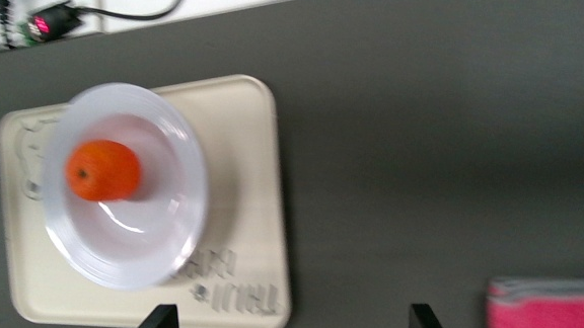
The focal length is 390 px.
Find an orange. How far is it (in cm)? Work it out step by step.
Location: (102, 168)
Endpoints: (102, 140), (102, 200)
Size in the image = 200 − 140 = 60 px
Real size ≈ 6.5 cm
Depth = focal length × real size ÷ size in the image = 390 × 6.5 ÷ 60 = 42.2 cm
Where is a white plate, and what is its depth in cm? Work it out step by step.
Location: (128, 244)
Endpoints: (125, 84), (125, 289)
Size in the image = 289 − 84 = 205 px
Real size ≈ 23.5 cm
Depth = focal length × real size ÷ size in the image = 390 × 23.5 ÷ 205 = 44.7 cm
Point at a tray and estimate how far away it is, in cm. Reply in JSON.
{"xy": [231, 289], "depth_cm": 42.4}
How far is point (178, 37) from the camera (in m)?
0.433
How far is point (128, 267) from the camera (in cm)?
46.2
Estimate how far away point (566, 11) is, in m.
0.326
